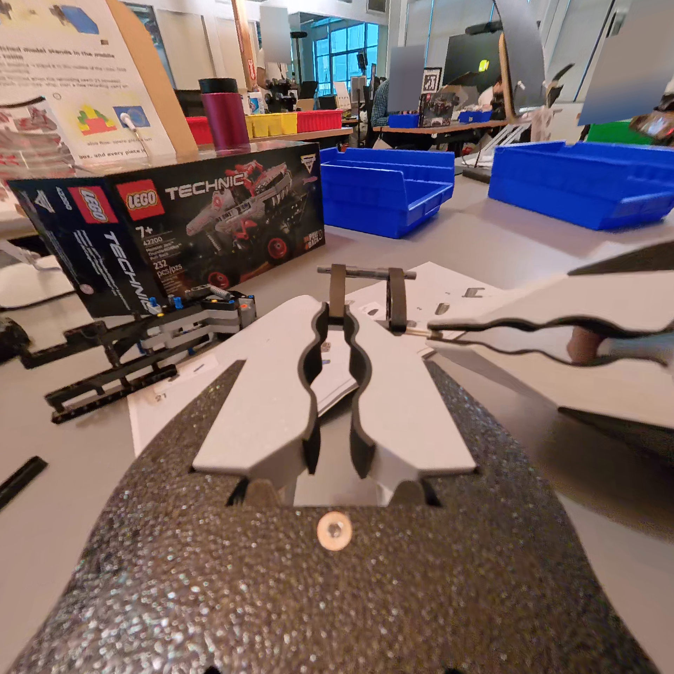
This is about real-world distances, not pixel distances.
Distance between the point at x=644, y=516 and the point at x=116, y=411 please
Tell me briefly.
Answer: 34.7 cm or so.
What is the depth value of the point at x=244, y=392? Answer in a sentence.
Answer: I'd estimate 8.3 cm.
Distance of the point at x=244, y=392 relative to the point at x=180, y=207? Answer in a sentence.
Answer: That's roughly 28.3 cm.
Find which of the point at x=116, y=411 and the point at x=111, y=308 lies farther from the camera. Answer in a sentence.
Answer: It would be the point at x=111, y=308.
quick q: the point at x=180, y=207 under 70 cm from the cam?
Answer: Yes
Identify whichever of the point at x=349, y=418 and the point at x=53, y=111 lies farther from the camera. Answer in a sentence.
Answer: The point at x=53, y=111 sits farther back.
